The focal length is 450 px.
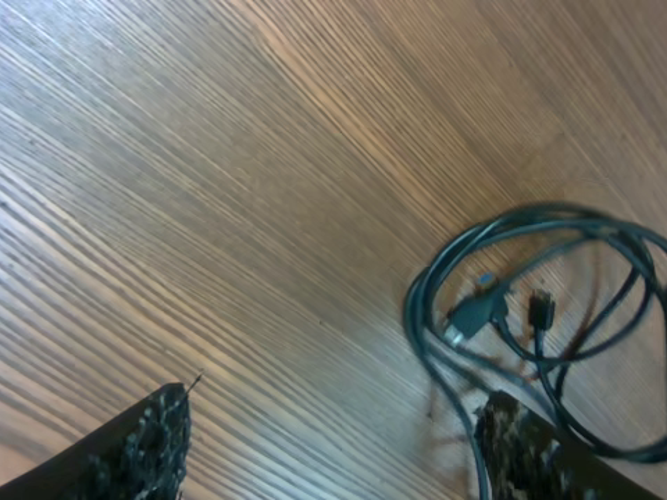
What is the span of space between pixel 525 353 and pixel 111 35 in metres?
0.31

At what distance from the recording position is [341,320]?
0.891 ft

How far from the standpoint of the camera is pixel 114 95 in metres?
0.21

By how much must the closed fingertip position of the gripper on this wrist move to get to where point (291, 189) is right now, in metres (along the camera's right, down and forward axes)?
(-0.024, -0.066, 0.148)

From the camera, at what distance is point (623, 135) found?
0.29 metres

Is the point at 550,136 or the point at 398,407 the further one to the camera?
the point at 398,407

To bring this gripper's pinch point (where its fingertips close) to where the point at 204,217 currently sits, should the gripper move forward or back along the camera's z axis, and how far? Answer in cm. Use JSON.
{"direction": "forward", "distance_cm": 14.1}

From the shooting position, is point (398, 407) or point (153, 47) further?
point (398, 407)

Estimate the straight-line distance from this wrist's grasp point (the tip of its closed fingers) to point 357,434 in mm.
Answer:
222

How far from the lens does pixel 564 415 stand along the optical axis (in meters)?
0.34

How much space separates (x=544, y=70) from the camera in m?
0.26

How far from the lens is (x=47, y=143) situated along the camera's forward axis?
0.21m

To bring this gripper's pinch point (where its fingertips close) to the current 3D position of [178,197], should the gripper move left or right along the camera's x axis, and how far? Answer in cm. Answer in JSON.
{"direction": "left", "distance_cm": 7.9}

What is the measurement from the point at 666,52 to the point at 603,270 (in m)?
0.14

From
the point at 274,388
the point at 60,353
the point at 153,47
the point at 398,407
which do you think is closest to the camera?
the point at 153,47

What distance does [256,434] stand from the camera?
0.28m

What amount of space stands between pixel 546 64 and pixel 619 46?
52 mm

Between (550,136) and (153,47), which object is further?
(550,136)

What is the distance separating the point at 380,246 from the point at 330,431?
0.13 meters

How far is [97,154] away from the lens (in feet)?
0.71

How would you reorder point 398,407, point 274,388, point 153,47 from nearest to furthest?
point 153,47, point 274,388, point 398,407

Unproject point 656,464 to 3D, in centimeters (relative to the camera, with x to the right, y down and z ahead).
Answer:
(28.8, 19.1, 39.0)

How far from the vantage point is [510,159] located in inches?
10.66

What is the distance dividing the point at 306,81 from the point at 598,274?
0.24 metres

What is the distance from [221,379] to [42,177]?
140 mm

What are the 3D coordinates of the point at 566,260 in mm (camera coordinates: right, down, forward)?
(159, 7, 302)

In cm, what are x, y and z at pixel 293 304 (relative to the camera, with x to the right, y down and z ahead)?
(-2.3, 3.2, 26.2)
